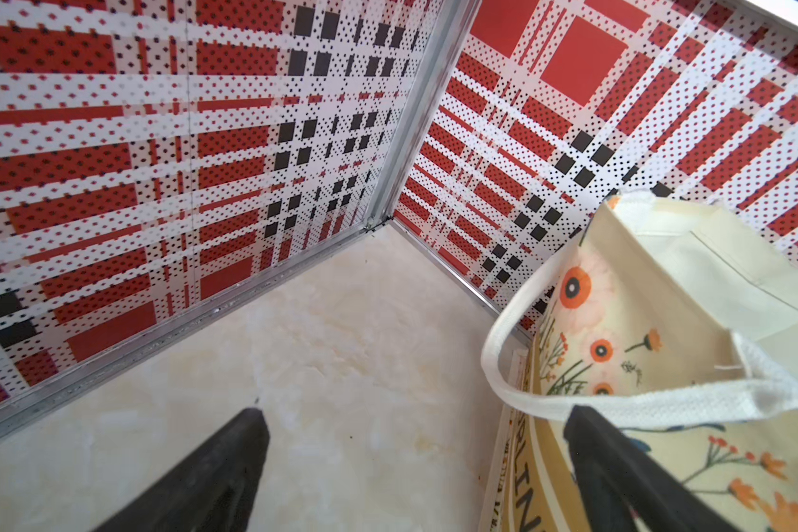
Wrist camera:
Operator: gripper pushed 0.19 metres where it points... still short of the canvas bag seen at (639, 323)?
Robot: no
Operator: What forward advance puts the fingertips level with the white handle seen at (759, 396) (metres)?
Robot: 0.022 metres
Operator: How big is the sideways gap from the hand to the canvas bag seen at (639, 323), and which way (metres)?
Robot: right by 0.128 metres
Operator: Where's the white handle seen at (759, 396) relative to the claw, left or right?
Robot: right
